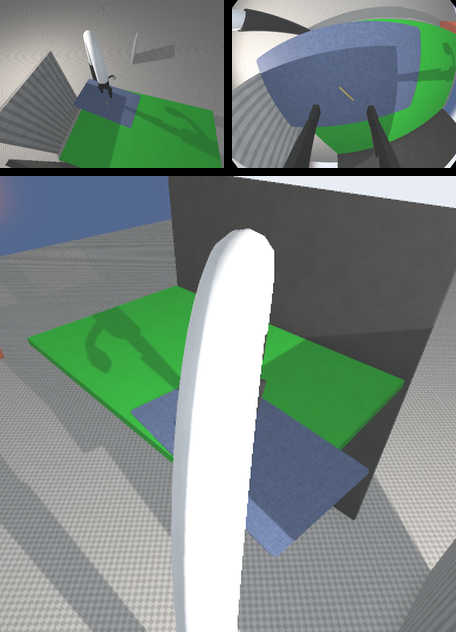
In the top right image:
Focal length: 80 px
For the fingers to line up with the driver bit, the hand should shift 0.6 cm right.
The fingertips would come level with the driver bit after a forward move of 8.2 cm.
